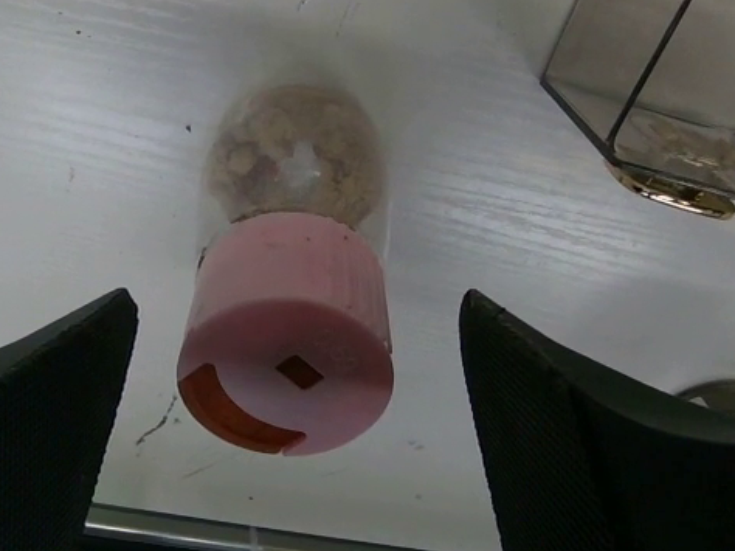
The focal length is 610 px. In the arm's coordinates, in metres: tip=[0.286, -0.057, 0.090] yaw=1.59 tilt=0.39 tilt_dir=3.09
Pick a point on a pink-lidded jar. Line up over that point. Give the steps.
Pink-lidded jar: at (284, 370)
Where the gripper would land: (293, 297)
Error right in the picture: about -0.002 m
Error up in the picture: about 0.000 m
Picture right, in the arm's axes = (cos(yaw), sin(yaw)) = (cos(1.59), sin(1.59)) = (-0.019, 1.000)
Picture up, in the arm's axes = (-sin(yaw), cos(yaw)) = (-1.000, -0.019)
Move = error right * picture right + error up * picture up = -0.002 * (-0.019, 1.000) + 0.000 * (-1.000, -0.019) = (0.000, -0.002) m
Goal = tip + move = (0.286, -0.057) + (0.000, -0.002) = (0.286, -0.059) m
Distance to move = sqrt(0.000^2 + (-0.002)^2) = 0.002 m
Lined up to begin with (within 0.02 m)? 0.002 < 0.02, so yes
